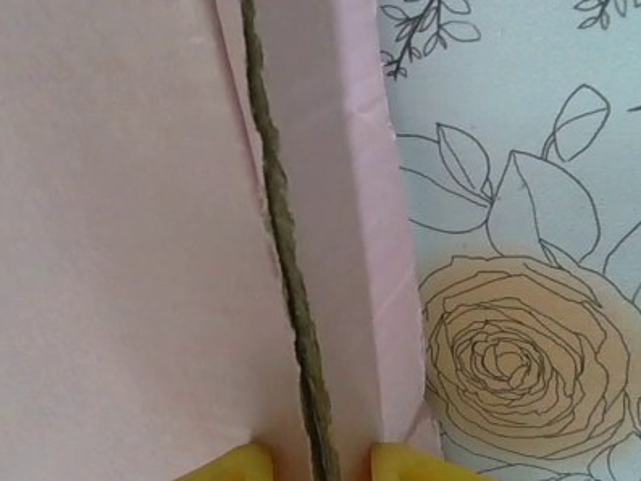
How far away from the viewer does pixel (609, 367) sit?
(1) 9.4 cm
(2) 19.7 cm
1
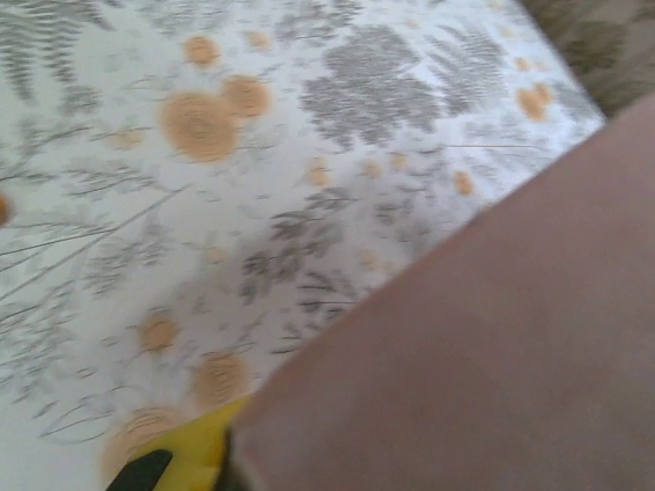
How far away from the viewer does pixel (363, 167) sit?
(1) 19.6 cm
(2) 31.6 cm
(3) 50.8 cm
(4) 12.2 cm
2
